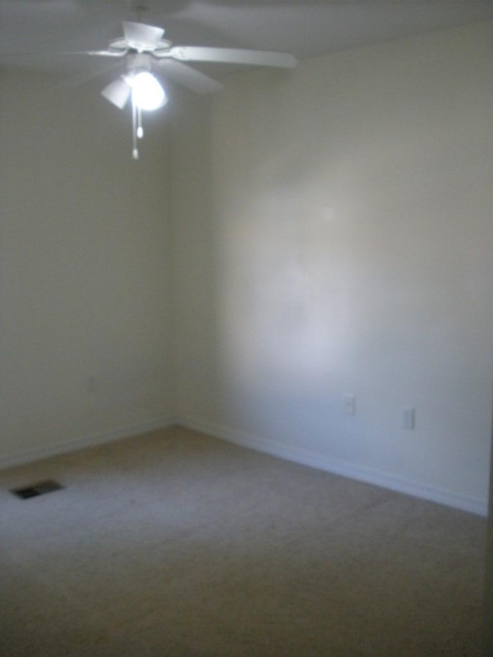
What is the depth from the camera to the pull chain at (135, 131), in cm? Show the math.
Opposite edges: (134, 97), (135, 160)
Real size across the view ~ 26.9 cm
Size in pixels = sqrt((135 - 134)**2 + (160 - 97)**2) = 63 px
Focal length ~ 680 px
Depth = focal length * real size / size in pixels = 680 * 26.9 / 63 = 290.3 cm
